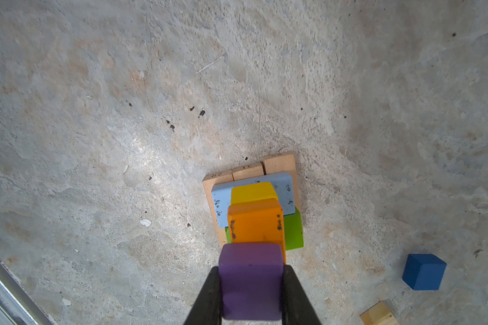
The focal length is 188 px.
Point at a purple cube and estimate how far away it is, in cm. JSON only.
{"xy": [251, 279], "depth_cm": 8.4}
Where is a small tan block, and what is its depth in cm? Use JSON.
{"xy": [378, 314], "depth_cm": 20.4}
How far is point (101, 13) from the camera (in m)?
0.13
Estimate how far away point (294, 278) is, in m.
0.08
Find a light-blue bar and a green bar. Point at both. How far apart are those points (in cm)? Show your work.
Light-blue bar: at (221, 203), depth ~ 13.9 cm
Green bar: at (294, 230), depth ~ 15.0 cm
Gap across the image ~ 6.0 cm
Depth gap = 15.0 - 13.9 = 1.1 cm
Total distance = sqrt(gap across the image**2 + depth gap**2) = sqrt(6.0**2 + 1.1**2) = 6.1 cm
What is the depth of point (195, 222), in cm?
17.3
